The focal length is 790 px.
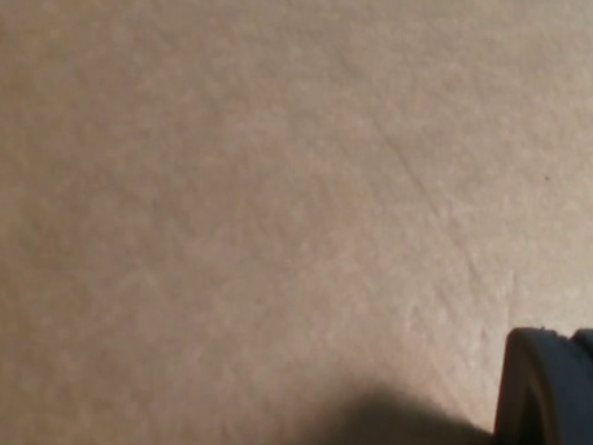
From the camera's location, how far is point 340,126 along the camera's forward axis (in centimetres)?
13.8

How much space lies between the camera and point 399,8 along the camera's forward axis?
0.165 meters

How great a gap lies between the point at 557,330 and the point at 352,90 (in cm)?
5.6

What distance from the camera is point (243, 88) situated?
0.425 feet

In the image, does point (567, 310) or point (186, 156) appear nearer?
point (186, 156)

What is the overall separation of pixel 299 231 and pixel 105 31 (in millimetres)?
43

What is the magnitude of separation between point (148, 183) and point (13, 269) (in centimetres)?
2.4

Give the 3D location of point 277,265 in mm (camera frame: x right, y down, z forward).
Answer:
(-3, 6, 116)

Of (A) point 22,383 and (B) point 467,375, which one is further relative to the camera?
(B) point 467,375

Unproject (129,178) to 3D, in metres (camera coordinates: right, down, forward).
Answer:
(-0.023, -0.006, 0.110)

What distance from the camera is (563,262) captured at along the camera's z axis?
0.152 meters

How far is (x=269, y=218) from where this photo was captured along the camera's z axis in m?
0.119

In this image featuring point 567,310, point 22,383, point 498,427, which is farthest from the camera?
point 567,310

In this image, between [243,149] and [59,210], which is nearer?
[59,210]

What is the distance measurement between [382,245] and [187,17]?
50 millimetres

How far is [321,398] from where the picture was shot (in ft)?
0.357

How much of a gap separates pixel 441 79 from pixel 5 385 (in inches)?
4.18

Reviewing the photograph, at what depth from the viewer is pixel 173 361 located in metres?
0.100

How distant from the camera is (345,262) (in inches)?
4.85

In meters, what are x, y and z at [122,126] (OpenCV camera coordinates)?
(-0.025, -0.014, 0.113)

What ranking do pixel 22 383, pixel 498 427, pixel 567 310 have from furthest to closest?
pixel 567 310, pixel 498 427, pixel 22 383

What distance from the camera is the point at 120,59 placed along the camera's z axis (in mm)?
119
